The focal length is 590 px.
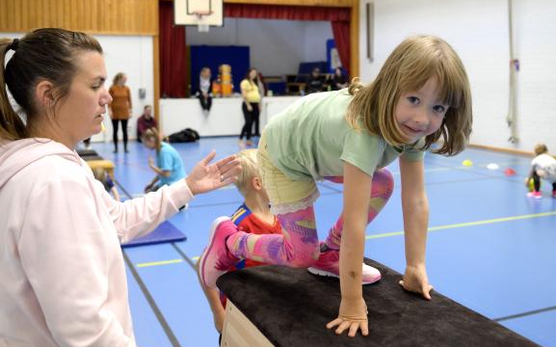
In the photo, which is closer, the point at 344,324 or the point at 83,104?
the point at 83,104

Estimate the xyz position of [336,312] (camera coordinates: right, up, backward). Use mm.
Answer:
(193, -458, -1962)

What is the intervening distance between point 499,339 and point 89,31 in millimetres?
12639

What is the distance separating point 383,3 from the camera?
45.8 ft

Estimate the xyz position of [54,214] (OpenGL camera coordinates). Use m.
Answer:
(-0.45, -0.08, -1.19)

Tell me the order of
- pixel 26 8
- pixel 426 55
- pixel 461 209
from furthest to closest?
pixel 26 8, pixel 461 209, pixel 426 55

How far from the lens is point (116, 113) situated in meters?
11.5

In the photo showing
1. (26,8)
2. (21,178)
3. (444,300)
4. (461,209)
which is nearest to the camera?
(21,178)

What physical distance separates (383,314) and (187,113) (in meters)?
12.2

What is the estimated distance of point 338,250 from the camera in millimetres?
2404

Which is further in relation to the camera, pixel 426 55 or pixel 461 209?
pixel 461 209

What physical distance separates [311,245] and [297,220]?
0.11 m

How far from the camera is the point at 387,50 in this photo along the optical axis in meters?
13.9

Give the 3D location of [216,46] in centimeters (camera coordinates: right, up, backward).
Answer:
(-193, 396, -1845)

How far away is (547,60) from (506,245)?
244 inches

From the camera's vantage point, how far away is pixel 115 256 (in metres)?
1.34

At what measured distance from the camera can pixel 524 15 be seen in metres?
10.1

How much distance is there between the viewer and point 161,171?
595 centimetres

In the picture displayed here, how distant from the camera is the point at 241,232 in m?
2.47

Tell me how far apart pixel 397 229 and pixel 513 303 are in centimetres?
186

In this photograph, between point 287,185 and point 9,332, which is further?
point 287,185

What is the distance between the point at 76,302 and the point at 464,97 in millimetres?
1272

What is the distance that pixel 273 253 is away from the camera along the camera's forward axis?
2.32 metres
